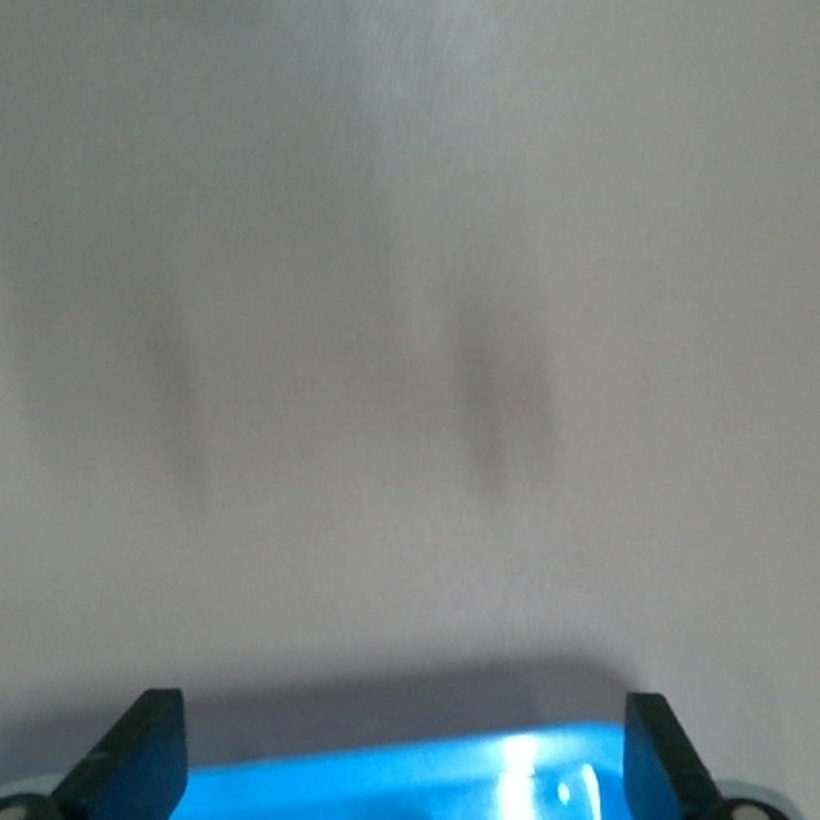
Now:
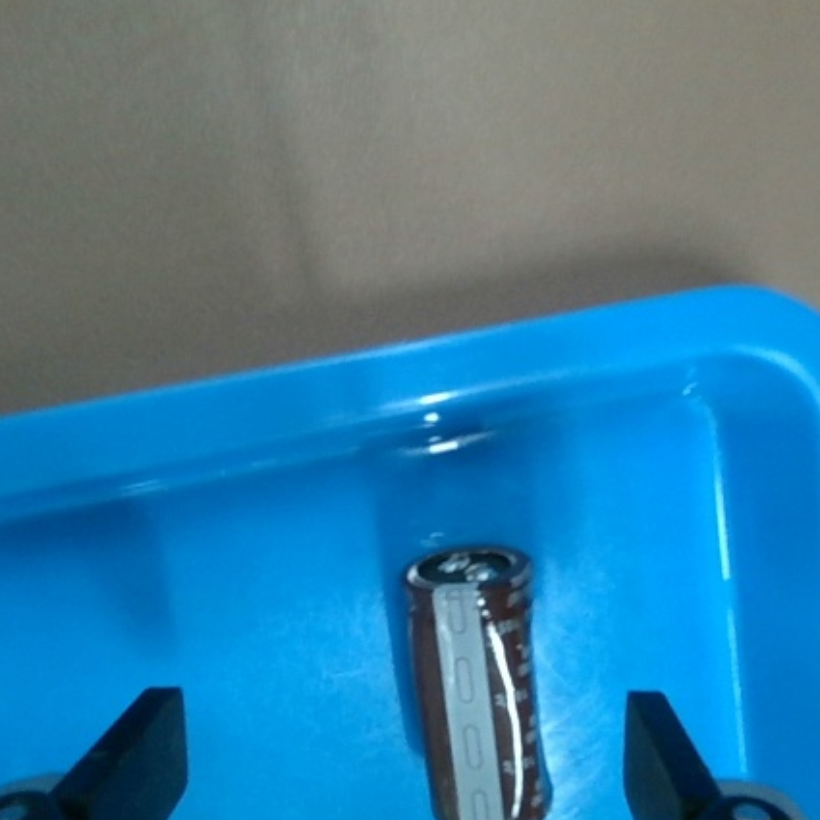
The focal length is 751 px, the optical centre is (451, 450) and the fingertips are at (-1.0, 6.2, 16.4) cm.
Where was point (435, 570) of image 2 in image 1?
out of view
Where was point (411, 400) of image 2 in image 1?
[363, 786]
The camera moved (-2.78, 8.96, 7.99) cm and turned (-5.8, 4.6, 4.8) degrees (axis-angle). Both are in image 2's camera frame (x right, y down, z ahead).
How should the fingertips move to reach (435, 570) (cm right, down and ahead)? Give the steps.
Match in image 1: out of view, so can't triangulate
Depth by eye ≈ 16.7 cm
Right of the camera = (x - centre x) × depth / focal length = (435 - 451) × 16.7 / 751 = -0.4 cm
Down from the camera = (y - centre y) × depth / focal length = (570 - 450) × 16.7 / 751 = 2.7 cm
Offset = (right, down, depth) - fingertips = (-0.4, 2.7, 16.7) - (-1.0, 6.2, 16.4) = (0.6, -3.5, 0.3) cm
Would the fingertips close on that exact spot? no
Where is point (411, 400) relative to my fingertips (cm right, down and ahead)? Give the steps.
Match in image 1: (363, 786)
Lens distortion: small
Corrected for the turn = (363, 786) rotated by (5.8, -4.6, -4.8) degrees = (331, 710)
Parallax in y = 710 - 400 = 310 px
Pixels from centre = 710 - 450 = 260 px
Depth = (focal length × move down - pixels from centre × move ahead) / parallax = (751 × 8.96 - 260 × 7.99) / 310 = (6728.96 - 2077.4) / 310 = 4651.56 / 310 = 15.0 cm
Right of the camera = (x - centre x) × depth / focal length = (411 - 451) × 15.0 / 751 = -0.8 cm
Down from the camera = (y - centre y) × depth / focal length = (400 - 450) × 15.0 / 751 = -1.0 cm
Offset = (right, down, depth) - fingertips = (-0.8, -1.0, 15.0) - (-1.0, 6.2, 16.4) = (0.2, -7.2, -1.4) cm
Would the fingertips close on that exact spot? no
